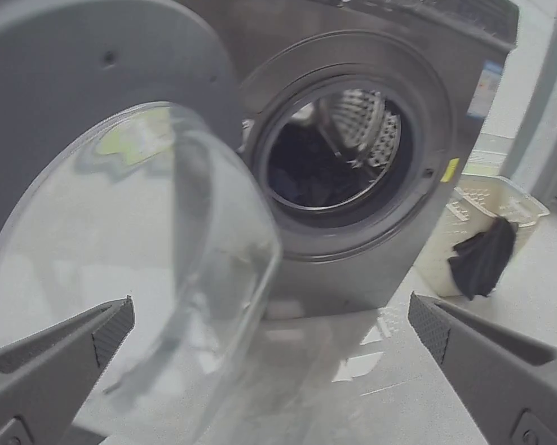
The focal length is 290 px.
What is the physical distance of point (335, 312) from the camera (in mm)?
795

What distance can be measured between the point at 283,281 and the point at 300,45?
48.2 centimetres

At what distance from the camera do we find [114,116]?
0.480 ft

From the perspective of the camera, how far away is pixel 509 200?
3.121 feet

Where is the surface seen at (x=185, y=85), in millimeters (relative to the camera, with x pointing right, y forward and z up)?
(-72, 201, 103)

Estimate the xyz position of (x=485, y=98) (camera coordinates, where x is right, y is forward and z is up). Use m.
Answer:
(0.402, 0.459, 0.216)

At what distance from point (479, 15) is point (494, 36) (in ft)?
0.178

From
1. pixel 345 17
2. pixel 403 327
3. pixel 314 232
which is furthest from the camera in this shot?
pixel 403 327

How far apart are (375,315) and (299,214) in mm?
445

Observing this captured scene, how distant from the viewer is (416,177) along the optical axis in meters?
0.552

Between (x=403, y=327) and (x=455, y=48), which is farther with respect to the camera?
(x=403, y=327)

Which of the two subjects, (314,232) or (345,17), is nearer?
(345,17)

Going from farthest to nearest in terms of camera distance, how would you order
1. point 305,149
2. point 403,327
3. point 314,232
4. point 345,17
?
point 403,327
point 305,149
point 314,232
point 345,17

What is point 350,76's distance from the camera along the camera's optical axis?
390mm

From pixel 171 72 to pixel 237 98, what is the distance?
13.6 cm

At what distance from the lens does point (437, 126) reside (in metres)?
0.483

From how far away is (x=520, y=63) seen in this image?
1.297 metres

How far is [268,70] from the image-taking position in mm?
363

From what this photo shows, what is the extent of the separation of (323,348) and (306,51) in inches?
26.61

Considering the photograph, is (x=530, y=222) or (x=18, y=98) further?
(x=530, y=222)

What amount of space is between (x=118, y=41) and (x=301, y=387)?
0.718m

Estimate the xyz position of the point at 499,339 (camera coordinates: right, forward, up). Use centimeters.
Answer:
(6.0, 7.0, -3.5)

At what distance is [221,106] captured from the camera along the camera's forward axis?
278 millimetres
